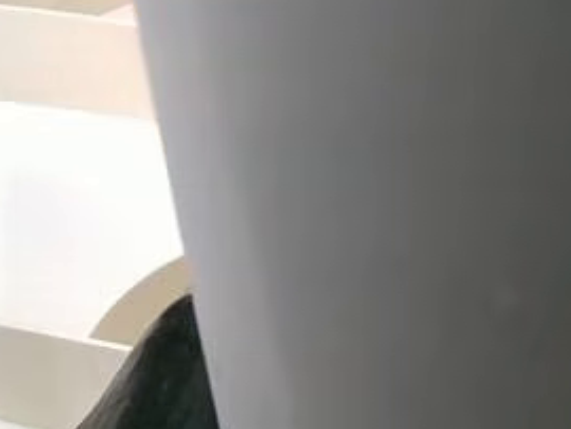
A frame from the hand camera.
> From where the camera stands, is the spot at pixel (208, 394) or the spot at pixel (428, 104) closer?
The spot at pixel (428, 104)
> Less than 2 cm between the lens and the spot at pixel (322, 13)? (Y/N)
N
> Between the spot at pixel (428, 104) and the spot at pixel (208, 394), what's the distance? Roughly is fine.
3 cm
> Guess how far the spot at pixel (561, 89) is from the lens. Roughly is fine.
4 cm
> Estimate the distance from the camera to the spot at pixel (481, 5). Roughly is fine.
4 cm
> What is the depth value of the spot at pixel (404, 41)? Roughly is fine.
4 cm
